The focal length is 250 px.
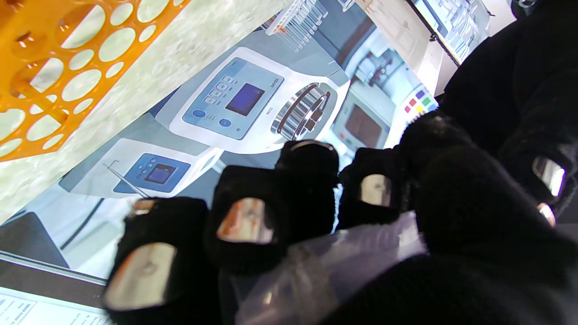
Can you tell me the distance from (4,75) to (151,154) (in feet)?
1.621

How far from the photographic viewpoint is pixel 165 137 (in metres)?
0.599

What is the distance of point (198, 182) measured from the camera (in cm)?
60.7

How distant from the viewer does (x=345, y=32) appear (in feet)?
3.702

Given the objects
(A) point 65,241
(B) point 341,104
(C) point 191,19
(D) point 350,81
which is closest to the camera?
(C) point 191,19

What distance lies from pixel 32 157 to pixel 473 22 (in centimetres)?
253.3

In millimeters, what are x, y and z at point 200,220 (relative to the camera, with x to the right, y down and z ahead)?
(-25, 16, 71)

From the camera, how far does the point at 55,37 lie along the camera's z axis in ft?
0.396

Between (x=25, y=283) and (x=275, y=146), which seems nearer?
(x=25, y=283)

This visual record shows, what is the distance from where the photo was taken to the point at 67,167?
1.203 ft

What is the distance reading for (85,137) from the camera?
1.127 ft

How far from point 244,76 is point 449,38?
1386mm

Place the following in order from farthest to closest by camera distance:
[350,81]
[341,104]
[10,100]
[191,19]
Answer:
[350,81] > [341,104] > [191,19] > [10,100]

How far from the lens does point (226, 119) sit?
27.46 inches

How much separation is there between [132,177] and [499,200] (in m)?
0.619

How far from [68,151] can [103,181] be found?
202 mm

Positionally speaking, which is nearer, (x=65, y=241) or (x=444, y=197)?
(x=444, y=197)

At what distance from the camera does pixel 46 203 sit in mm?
454

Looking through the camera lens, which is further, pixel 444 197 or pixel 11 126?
pixel 11 126

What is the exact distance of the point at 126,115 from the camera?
0.396m

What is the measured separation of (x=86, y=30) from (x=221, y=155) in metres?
0.530

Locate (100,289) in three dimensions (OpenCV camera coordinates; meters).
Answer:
(-0.353, 0.237, 0.459)

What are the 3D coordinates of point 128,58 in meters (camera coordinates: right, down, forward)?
(-0.121, -0.080, 0.186)
